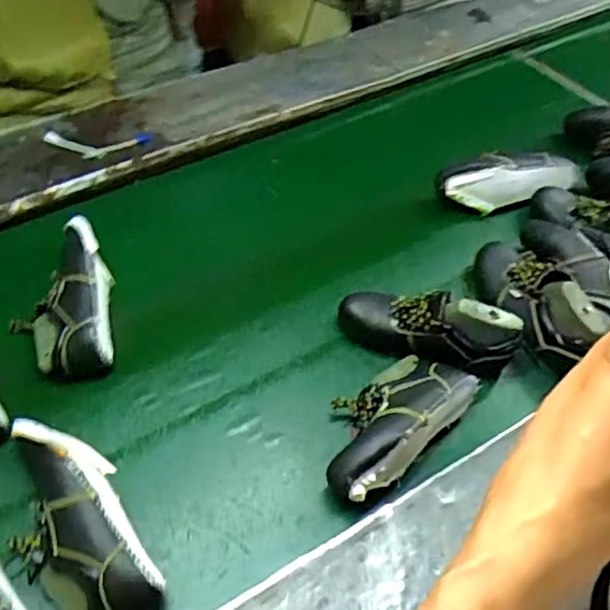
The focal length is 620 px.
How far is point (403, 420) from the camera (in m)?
0.820
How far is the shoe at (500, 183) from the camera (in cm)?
115.8
